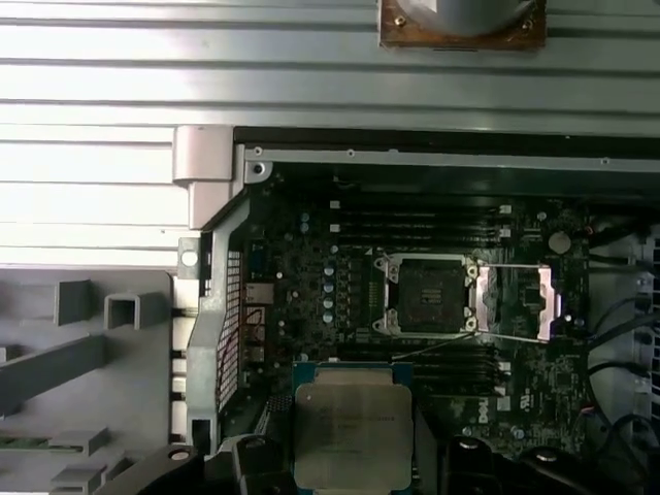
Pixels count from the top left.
Point (159, 161) from the cpu near (350, 423), distance (metres)? Just the number.
0.333
How far is the cpu near (350, 423) from me, looking through this camera (metres)? Just the number.
0.147
Point (159, 161) further away than point (322, 446)?
Yep.
In terms of distance from the camera, by what margin does point (264, 33) exceed point (218, 277) (metres)? Just the number.
0.161
Report the depth value at point (183, 185). (in metres) Just the number.
0.231
